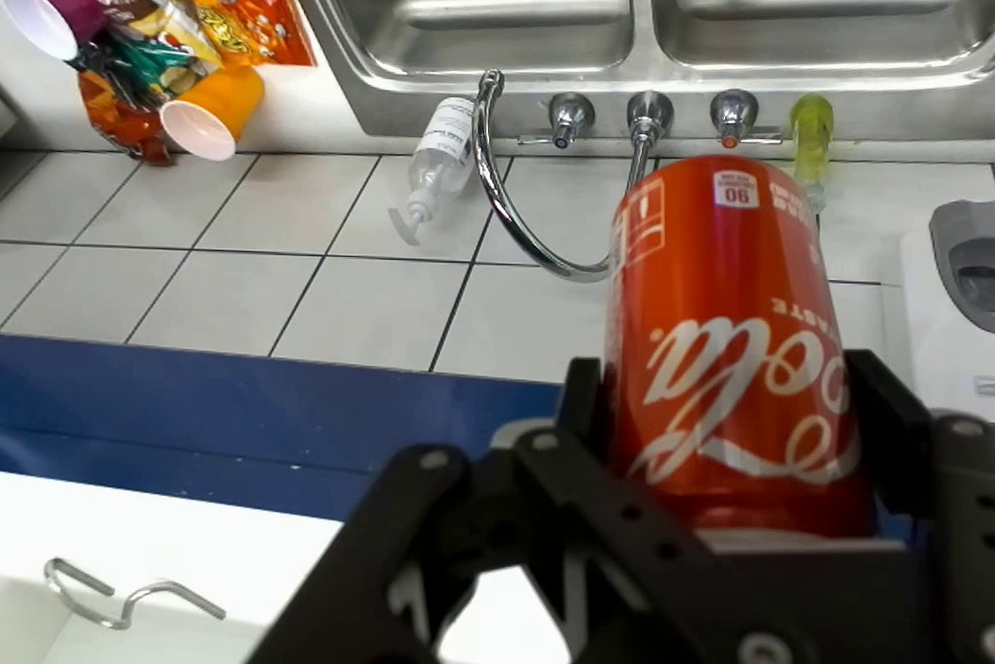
- Set the gripper width for the red can near [728, 268]: how wide is it in m? Digits only.
= 0.05
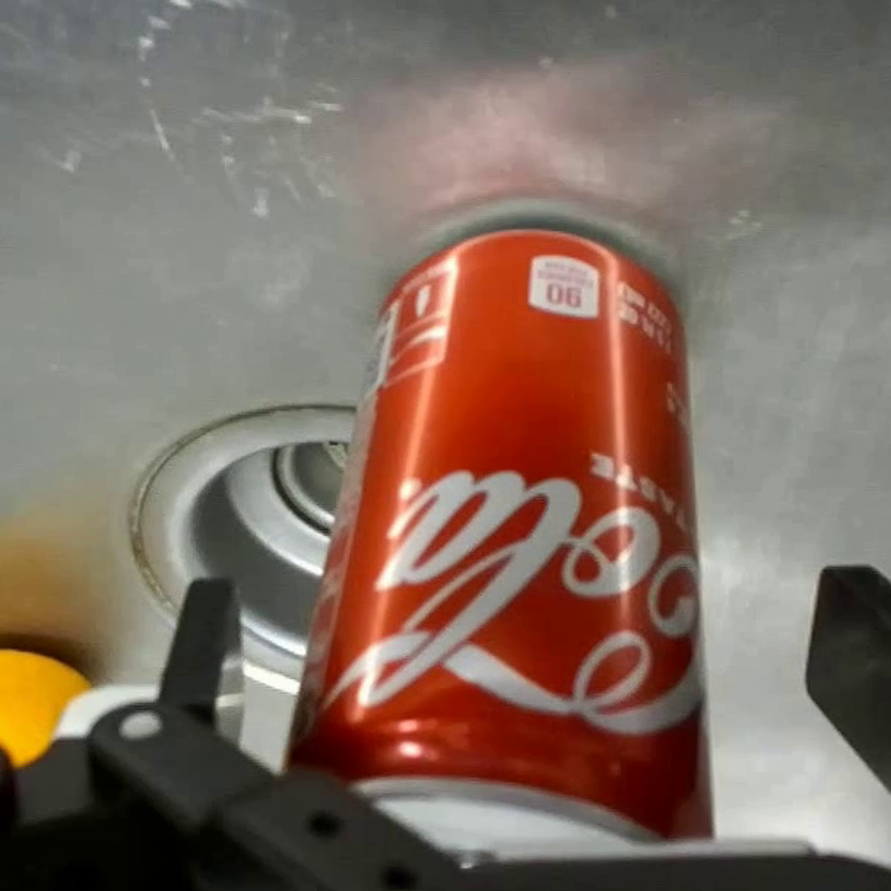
- Set the gripper width for the can near [522, 532]: how wide is it in m? Digits only.
= 0.05
